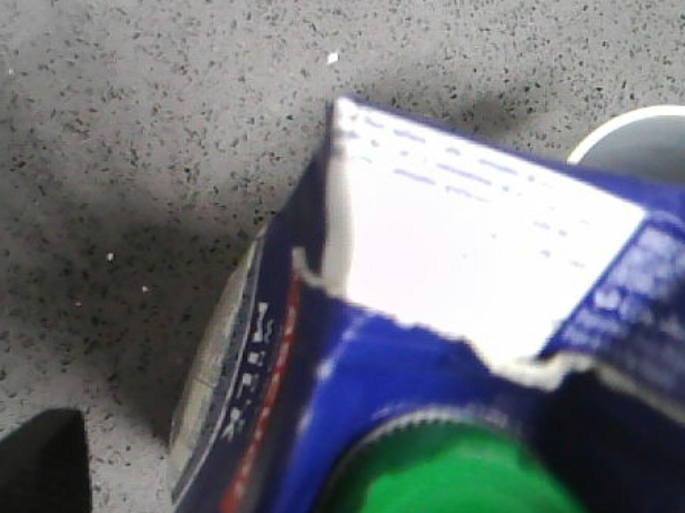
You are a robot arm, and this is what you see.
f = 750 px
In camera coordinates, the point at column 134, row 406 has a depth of 278 millimeters.
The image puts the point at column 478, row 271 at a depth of 81 millimeters.
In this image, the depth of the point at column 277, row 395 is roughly 86 millimeters.
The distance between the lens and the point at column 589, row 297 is 85 millimeters.
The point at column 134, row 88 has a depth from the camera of 295 millimeters.
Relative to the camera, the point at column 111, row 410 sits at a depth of 277 millimeters.
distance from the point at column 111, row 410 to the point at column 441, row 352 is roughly 221 millimeters
